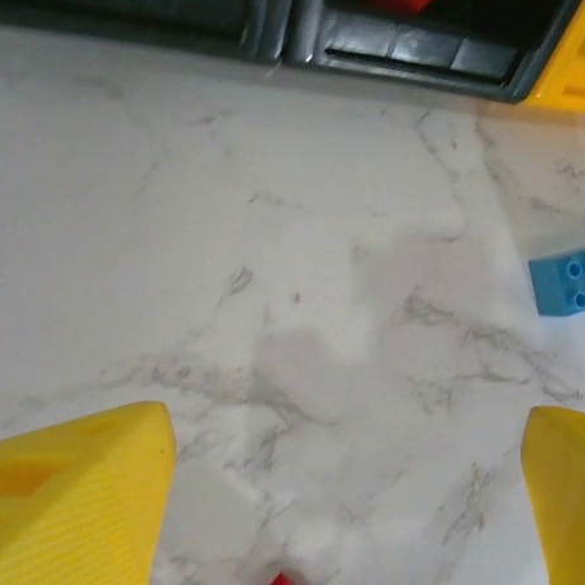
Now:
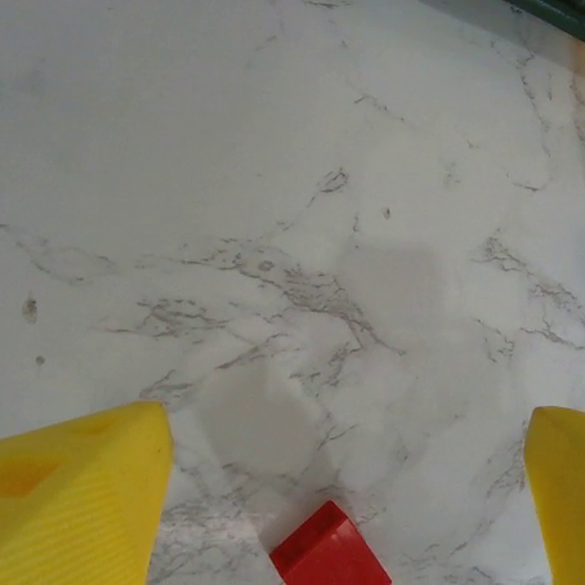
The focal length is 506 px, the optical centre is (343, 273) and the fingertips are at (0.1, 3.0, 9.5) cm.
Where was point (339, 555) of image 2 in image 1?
out of view
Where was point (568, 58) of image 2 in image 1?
[468, 104]
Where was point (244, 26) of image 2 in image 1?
[127, 161]
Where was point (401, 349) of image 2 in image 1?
[331, 422]
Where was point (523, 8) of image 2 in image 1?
[399, 81]
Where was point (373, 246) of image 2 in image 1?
[287, 332]
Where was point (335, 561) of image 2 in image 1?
out of view
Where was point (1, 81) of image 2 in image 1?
out of view
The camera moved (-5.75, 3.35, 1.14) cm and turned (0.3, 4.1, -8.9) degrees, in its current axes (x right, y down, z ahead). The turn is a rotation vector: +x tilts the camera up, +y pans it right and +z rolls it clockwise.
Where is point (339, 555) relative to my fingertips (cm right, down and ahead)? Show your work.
Same point in image 1: out of view, so can't triangulate
Depth by eye ≈ 18.7 cm
Right of the camera = (x - centre x) × depth / focal length = (339 - 343) × 18.7 / 506 = -0.1 cm
Down from the camera = (y - centre y) × depth / focal length = (555 - 273) × 18.7 / 506 = 10.4 cm
Offset = (right, down, depth) - fingertips = (-0.1, 10.4, 18.7) - (0.1, 3.0, 9.5) = (-0.2, 7.4, 9.2) cm
Between the fingers? no
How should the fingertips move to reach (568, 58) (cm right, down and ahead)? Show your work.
Same point in image 1: (468, 104)
Lens distortion: small
With the camera's turn undone = (468, 104) rotated by (-0.3, -4.1, 8.9) degrees = (454, 128)
Disparity in x = 454 - 568 = -114 px
Pixels from centre = 454 - 343 = 111 px
Depth = (focal length × move right - pixels from centre × move ahead) / disparity = (506 × (-5.75) - 111 × 1.14) / (-114) = (-2909.5 - 126.54) / (-114) = -3036.04 / (-114) = 26.6 cm
Right of the camera ≈ 12.0 cm
Down from the camera ≈ -11.5 cm
Offset = (right, down, depth) - fingertips = (12.0, -11.5, 26.6) - (0.1, 3.0, 9.5) = (11.9, -14.5, 17.1) cm
Between the fingers? no
